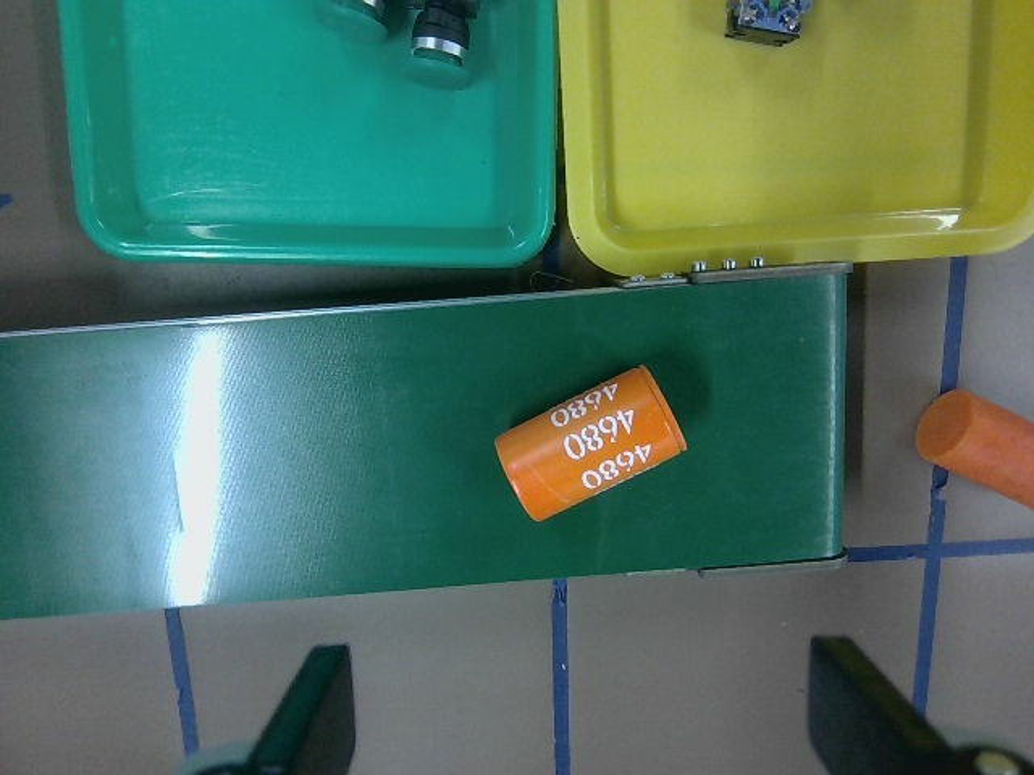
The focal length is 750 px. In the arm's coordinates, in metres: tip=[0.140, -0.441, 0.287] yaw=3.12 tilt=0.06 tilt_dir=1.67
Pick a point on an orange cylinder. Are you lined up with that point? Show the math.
Orange cylinder: at (598, 439)
Where the gripper would land: (544, 448)
Offset right in the picture ≈ 0.025 m
Offset up in the picture ≈ 0.005 m
Picture right, in the arm's axes = (cos(yaw), sin(yaw)) = (cos(3.12), sin(3.12)) = (-1.000, 0.022)
Picture up, in the arm's axes = (-sin(yaw), cos(yaw)) = (-0.022, -1.000)
Move = offset right × picture right + offset up × picture up = 0.025 × (-1.000, 0.022) + 0.005 × (-0.022, -1.000) = (-0.025, -0.004) m
Goal = tip + move = (0.140, -0.441) + (-0.025, -0.004) = (0.115, -0.445) m
Length of the move = √((-0.025)² + (-0.004)²) = 0.025 m
Lined up (within 0.02 m)? 0.025 ≥ 0.02, so no
